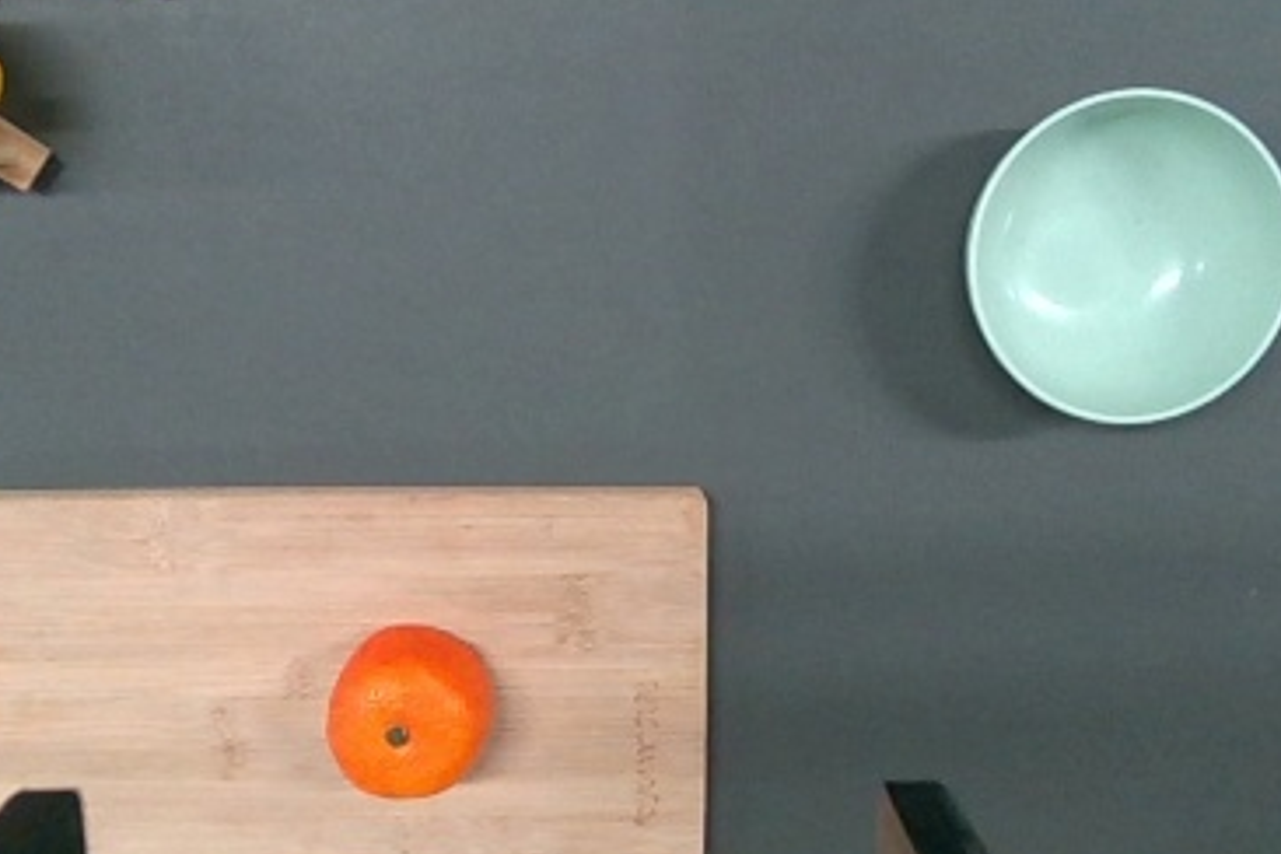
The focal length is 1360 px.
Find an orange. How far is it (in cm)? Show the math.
Position in the image: (407, 712)
Edges: (411, 624), (411, 799)
Apparent span = 799 - 624 = 175 px
Actual span ≈ 7.2 cm
Distance = focal length × actual span / apparent span = 1360 × 7.2 / 175 = 56.0 cm
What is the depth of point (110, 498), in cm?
59.2
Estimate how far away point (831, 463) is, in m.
0.606
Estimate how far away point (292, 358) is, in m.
0.597
